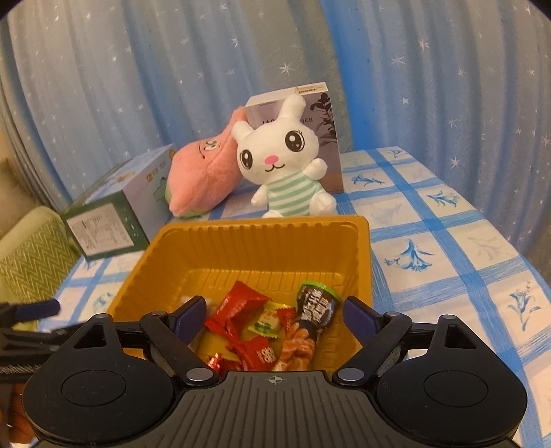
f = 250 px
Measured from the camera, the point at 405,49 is 406 mm away.
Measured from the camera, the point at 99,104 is 636 mm away.
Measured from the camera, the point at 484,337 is 181 mm away.
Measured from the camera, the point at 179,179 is 433 mm away.
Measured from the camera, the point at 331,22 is 422 mm away.
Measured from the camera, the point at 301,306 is 240 mm away.
